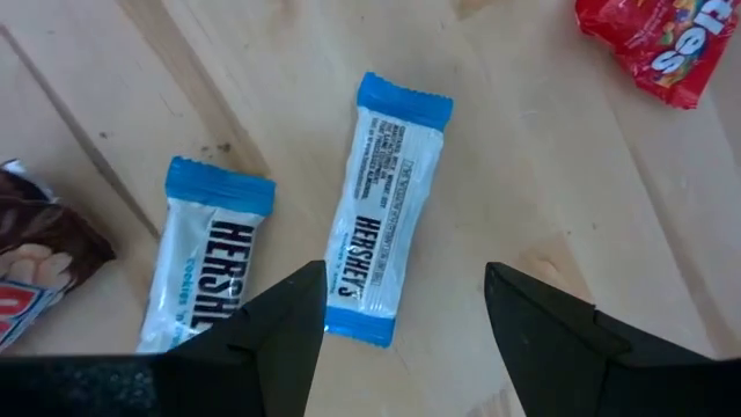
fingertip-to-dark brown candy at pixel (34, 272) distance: 11 cm.
